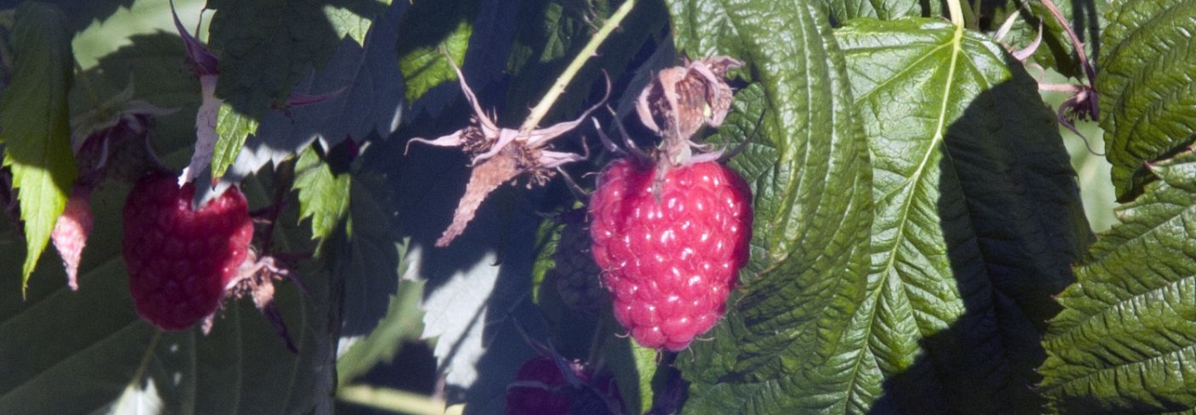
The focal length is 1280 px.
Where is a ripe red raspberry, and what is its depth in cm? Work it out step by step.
Location: (671, 245)
Endpoints: (666, 348), (674, 169)
Span in pixels = sqrt((674 - 666)^2 + (348 - 169)^2) = 179 px
True span ≈ 2.2 cm
Depth = focal length * true span / span in pixels = 1280 * 2.2 / 179 = 15.7 cm
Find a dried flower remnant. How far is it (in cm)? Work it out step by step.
Location: (501, 157)
Endpoints: (437, 240), (609, 92)
Span in pixels = sqrt((609 - 437)^2 + (240 - 92)^2) = 227 px
True span ≈ 2.8 cm
Depth = focal length * true span / span in pixels = 1280 * 2.8 / 227 = 15.8 cm
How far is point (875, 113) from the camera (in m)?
0.151
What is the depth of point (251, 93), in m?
0.149
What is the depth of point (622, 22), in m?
0.171
